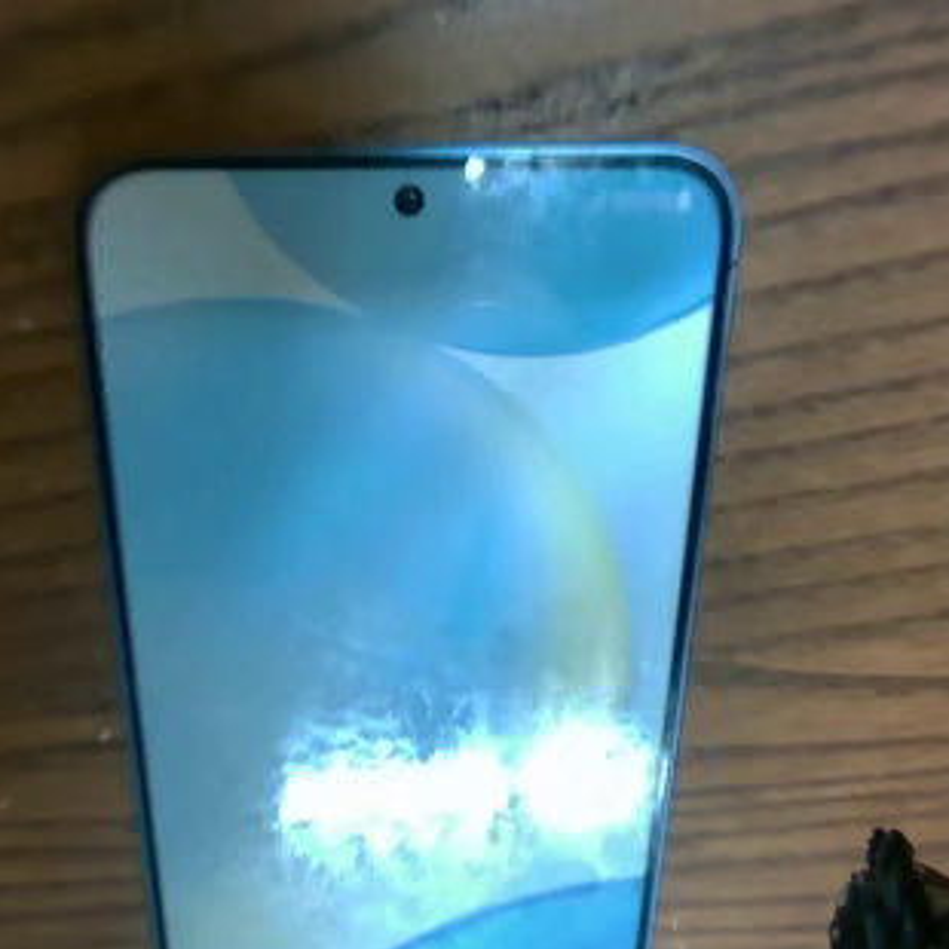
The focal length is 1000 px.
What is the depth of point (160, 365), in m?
0.114
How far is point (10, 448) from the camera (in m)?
0.126
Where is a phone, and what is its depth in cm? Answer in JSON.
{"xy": [408, 326], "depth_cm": 11.4}
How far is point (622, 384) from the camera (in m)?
0.119
